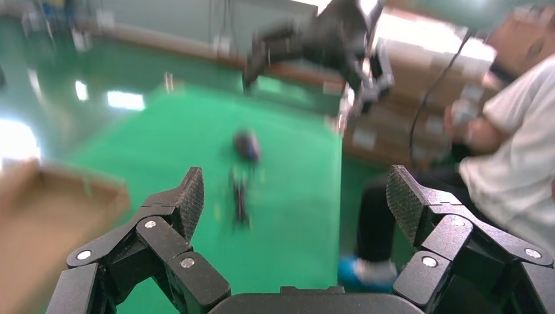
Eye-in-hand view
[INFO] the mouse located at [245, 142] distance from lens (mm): 529
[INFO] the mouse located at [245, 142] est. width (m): 0.047
